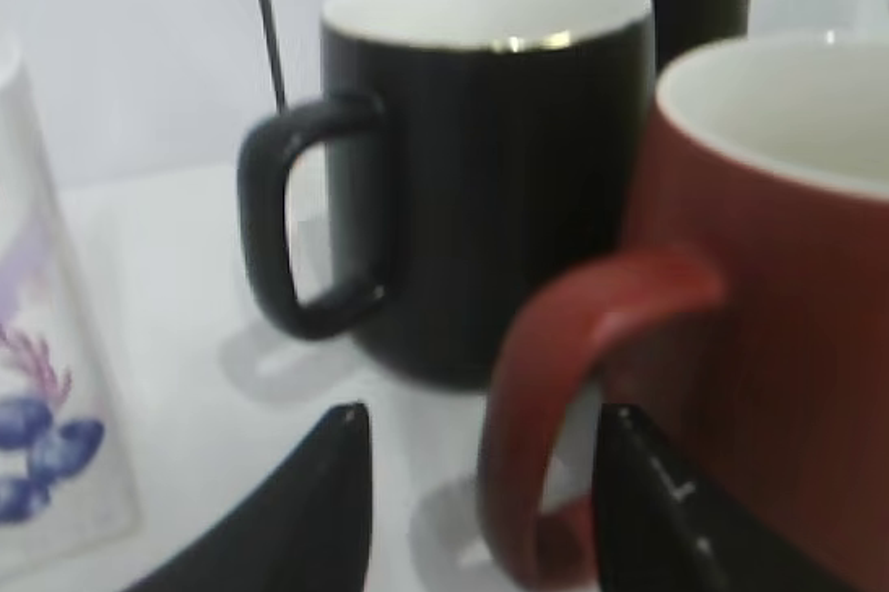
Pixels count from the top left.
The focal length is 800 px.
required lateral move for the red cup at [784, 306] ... right
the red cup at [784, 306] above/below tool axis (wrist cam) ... 1 inch up
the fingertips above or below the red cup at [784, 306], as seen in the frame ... below
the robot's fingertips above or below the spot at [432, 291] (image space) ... below
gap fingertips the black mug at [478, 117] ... 3 inches
